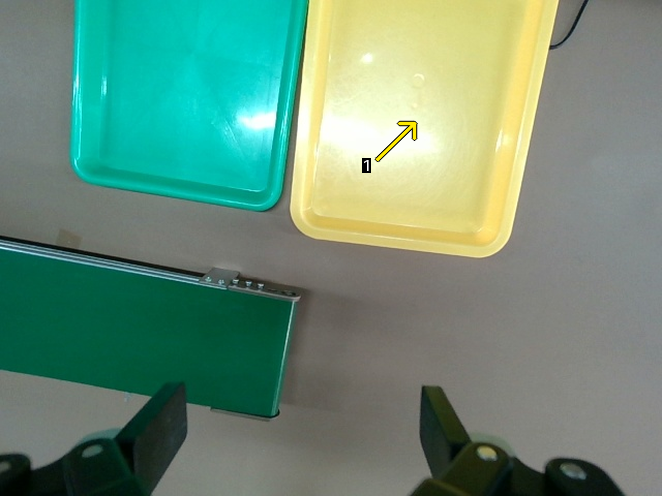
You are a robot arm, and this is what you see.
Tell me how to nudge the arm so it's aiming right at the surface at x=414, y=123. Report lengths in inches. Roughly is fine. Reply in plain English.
Move 4 inches to the right and 7 inches up to align with the surface at x=414, y=123.
